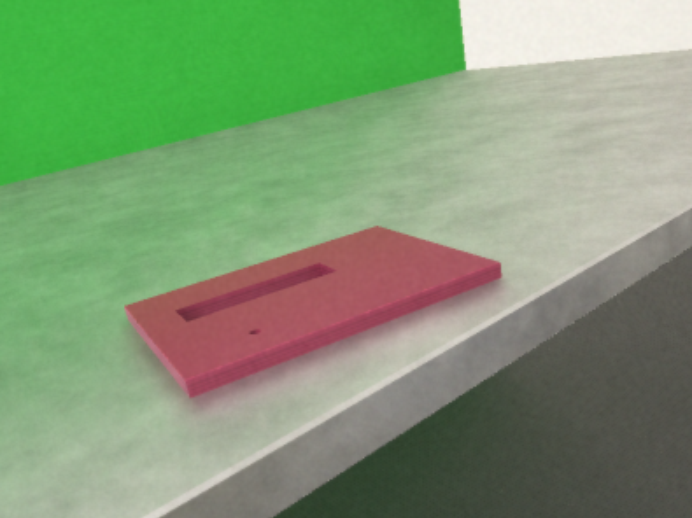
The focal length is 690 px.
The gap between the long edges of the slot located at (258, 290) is 2.4 centimeters.
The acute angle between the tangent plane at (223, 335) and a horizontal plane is 0°.
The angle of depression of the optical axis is 18°.
